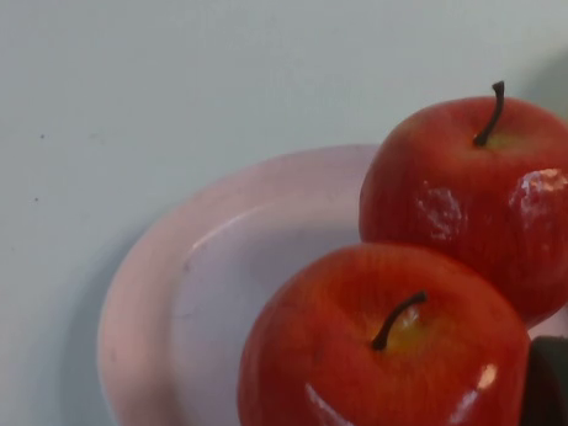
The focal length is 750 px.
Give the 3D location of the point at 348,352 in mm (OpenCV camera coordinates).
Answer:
(15, 33, 173)

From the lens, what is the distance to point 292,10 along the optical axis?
1.575 ft

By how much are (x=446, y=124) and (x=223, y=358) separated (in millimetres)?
112

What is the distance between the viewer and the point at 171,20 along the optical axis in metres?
0.480

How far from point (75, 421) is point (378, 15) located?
0.315 m

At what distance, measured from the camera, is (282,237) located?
12.29 inches

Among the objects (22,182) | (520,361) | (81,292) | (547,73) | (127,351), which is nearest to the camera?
(520,361)

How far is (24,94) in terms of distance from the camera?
0.421 metres

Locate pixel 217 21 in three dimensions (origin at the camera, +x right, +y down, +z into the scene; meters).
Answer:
(-0.041, -0.120, 0.474)

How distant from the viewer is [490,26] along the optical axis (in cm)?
44.7

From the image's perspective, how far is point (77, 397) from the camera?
26.1 cm

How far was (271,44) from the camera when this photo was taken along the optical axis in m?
0.447

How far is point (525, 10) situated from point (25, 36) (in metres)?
0.307

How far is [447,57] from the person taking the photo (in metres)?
0.423

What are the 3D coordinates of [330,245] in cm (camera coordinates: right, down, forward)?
(1.9, 1.3, 30.7)

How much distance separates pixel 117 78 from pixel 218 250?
6.52 inches

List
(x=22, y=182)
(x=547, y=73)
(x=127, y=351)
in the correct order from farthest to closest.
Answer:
(x=547, y=73), (x=22, y=182), (x=127, y=351)

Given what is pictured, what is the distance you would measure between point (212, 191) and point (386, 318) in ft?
0.486

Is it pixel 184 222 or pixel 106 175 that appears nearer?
pixel 184 222

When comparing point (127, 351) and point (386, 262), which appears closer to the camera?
point (386, 262)

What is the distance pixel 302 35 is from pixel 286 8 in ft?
0.131

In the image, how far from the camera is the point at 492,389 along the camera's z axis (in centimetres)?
16.7

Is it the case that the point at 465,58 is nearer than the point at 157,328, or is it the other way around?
the point at 157,328
